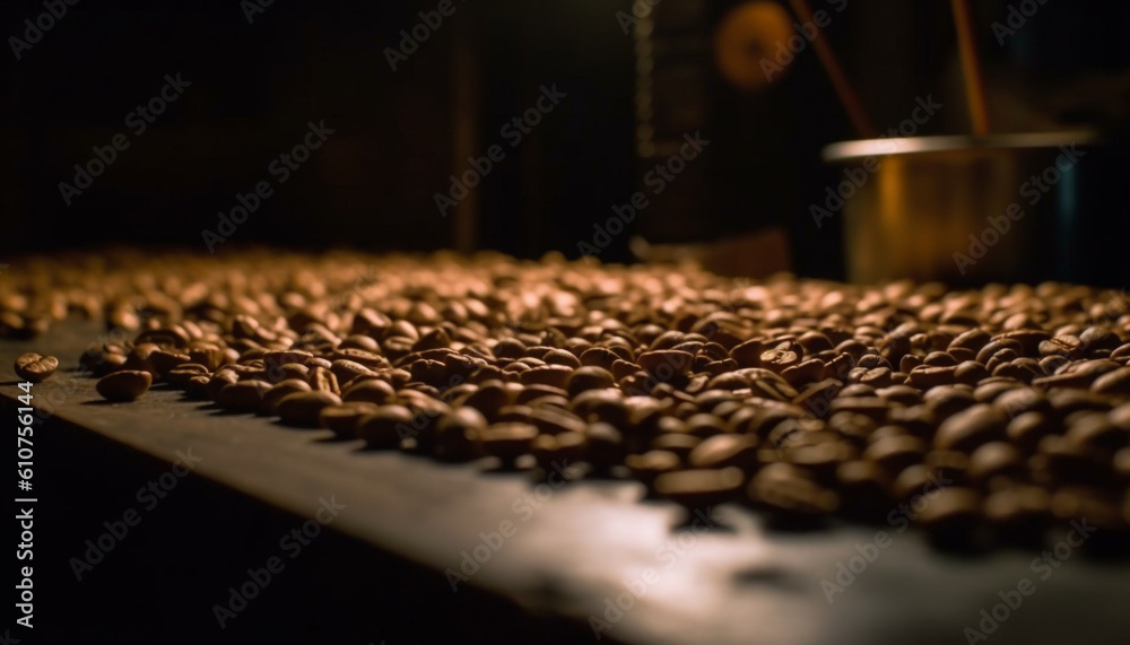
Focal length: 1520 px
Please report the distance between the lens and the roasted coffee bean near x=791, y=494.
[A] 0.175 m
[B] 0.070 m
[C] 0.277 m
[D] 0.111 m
[A]

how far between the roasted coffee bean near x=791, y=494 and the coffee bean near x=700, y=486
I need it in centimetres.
1.1 cm.

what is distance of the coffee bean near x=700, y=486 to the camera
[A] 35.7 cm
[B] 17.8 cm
[B]

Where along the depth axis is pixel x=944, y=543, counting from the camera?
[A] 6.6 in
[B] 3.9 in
[A]

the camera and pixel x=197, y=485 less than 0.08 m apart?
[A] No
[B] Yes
[A]

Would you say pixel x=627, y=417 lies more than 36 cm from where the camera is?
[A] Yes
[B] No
[B]

